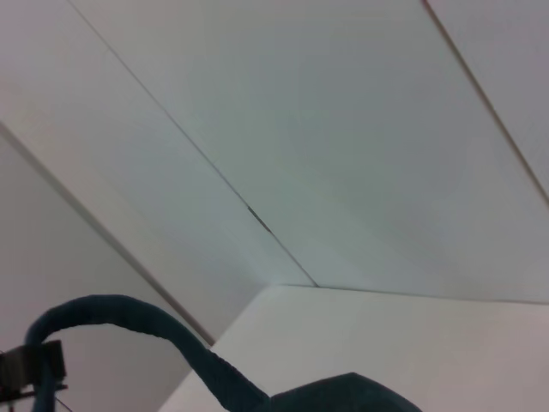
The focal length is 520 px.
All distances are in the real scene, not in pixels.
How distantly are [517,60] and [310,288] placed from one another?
0.464 metres

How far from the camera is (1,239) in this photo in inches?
50.59

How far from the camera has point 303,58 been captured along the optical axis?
0.412 m

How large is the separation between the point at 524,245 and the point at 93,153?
0.727m

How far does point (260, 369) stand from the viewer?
2.122 ft

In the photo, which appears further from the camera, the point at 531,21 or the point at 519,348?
the point at 519,348

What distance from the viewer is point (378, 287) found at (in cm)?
59.6

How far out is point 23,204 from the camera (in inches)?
51.30

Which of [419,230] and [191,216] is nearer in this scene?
[419,230]

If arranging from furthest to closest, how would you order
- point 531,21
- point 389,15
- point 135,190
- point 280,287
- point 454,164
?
point 135,190 → point 280,287 → point 454,164 → point 389,15 → point 531,21

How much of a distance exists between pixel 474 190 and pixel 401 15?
0.147 m

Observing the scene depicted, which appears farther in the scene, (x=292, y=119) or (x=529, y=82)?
(x=292, y=119)

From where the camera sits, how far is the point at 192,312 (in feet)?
4.472

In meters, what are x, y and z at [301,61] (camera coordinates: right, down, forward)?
(0.017, -0.117, 0.415)

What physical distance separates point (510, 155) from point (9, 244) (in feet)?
4.116

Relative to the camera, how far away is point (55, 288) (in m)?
1.340

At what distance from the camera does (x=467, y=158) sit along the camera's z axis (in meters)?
0.383

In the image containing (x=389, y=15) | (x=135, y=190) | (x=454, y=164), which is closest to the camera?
(x=389, y=15)

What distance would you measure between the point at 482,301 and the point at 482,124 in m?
0.205

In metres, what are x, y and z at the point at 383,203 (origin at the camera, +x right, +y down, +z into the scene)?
(0.096, -0.004, 0.480)

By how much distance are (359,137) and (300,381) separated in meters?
0.287

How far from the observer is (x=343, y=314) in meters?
0.621

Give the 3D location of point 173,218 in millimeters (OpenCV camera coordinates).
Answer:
(-179, 18, 874)
